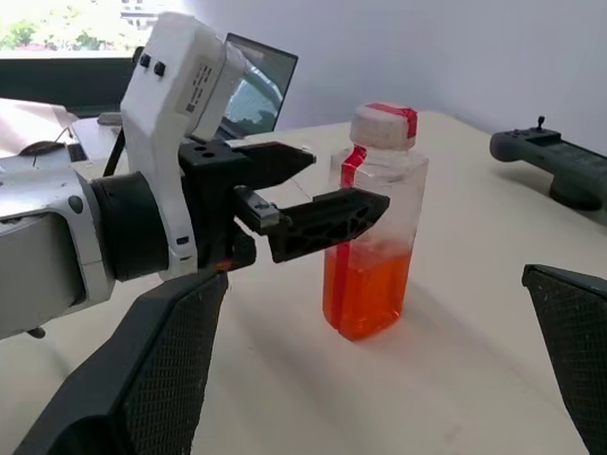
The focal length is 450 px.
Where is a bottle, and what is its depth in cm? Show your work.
Location: (367, 267)
Edge pixels: (351, 339), (389, 104)
Size in pixels = sqrt((389 - 351)^2 + (339 - 104)^2) = 238 px
True size: about 16.2 cm
Distance from the camera = focal length * true size / size in pixels = 450 * 16.2 / 238 = 30.6 cm
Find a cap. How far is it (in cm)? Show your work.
Location: (381, 126)
Edge pixels: (352, 122), (416, 129)
Size in pixels = sqrt((416 - 352)^2 + (129 - 122)^2) = 64 px
True size: about 3.9 cm
Distance from the camera = focal length * true size / size in pixels = 450 * 3.9 / 64 = 27.4 cm
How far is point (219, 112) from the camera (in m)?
0.193
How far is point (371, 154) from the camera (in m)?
0.266
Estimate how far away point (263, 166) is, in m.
0.251
